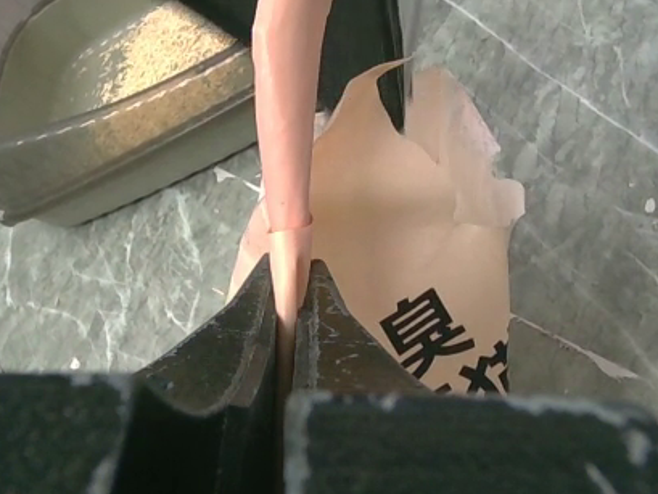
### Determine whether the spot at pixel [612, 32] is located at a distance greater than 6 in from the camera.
Yes.

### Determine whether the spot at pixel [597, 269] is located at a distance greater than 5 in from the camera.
Yes.

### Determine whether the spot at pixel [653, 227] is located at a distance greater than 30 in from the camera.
No.

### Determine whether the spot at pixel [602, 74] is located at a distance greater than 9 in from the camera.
Yes.

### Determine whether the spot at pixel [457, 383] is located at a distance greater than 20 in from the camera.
No.

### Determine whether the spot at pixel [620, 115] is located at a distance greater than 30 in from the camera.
No.

